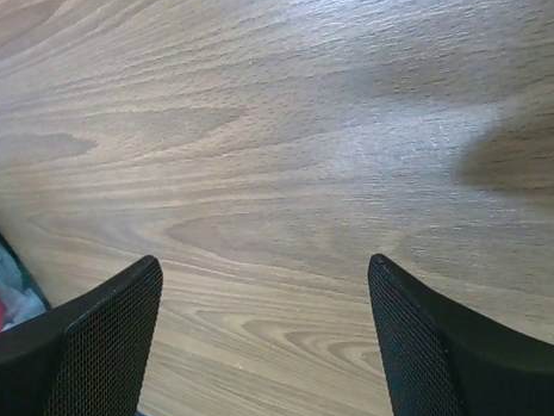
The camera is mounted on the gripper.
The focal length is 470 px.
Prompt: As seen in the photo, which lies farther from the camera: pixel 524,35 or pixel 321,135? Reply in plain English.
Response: Seen from the camera, of pixel 524,35 and pixel 321,135 the further one is pixel 321,135.

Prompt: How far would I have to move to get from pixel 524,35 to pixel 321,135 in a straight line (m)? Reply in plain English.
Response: As the crow flies, pixel 524,35 to pixel 321,135 is 0.081 meters.

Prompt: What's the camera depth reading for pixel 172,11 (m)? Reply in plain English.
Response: The distance between the lens and pixel 172,11 is 0.203 meters.

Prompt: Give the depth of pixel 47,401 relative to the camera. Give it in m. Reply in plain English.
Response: From where the picture was taken, pixel 47,401 is about 0.077 meters away.

